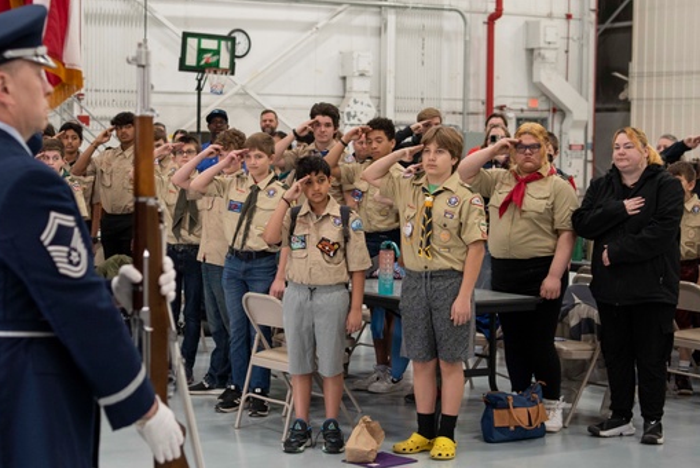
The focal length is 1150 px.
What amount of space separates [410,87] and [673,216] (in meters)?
11.5

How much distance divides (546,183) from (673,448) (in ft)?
5.18

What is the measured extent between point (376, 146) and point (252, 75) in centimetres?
897

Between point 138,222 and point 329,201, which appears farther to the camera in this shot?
point 329,201

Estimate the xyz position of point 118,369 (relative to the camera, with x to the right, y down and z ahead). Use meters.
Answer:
(-0.46, 0.27, 2.27)

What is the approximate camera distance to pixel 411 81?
1758cm

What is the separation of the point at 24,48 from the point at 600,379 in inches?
252

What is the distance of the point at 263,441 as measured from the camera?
6.24 metres

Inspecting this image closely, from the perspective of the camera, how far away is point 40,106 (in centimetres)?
238

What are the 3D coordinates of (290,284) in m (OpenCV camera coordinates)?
(-0.32, 0.27, 6.08)

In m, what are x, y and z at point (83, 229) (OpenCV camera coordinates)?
(-0.54, -0.01, 2.28)

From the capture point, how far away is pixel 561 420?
6670 mm

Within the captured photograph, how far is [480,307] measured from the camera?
19.9 ft

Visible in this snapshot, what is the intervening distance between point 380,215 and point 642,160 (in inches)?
77.8

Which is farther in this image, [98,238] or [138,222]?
[98,238]

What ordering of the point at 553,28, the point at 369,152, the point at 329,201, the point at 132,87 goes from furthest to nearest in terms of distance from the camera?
the point at 553,28
the point at 132,87
the point at 369,152
the point at 329,201

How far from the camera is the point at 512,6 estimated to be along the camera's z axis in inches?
728

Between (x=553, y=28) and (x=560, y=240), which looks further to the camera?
(x=553, y=28)

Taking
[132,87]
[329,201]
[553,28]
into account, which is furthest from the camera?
[553,28]

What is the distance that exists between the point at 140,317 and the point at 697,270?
5.92 meters

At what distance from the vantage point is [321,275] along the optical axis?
5923 mm

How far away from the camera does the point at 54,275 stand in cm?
218

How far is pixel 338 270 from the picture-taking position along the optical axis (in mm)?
5946
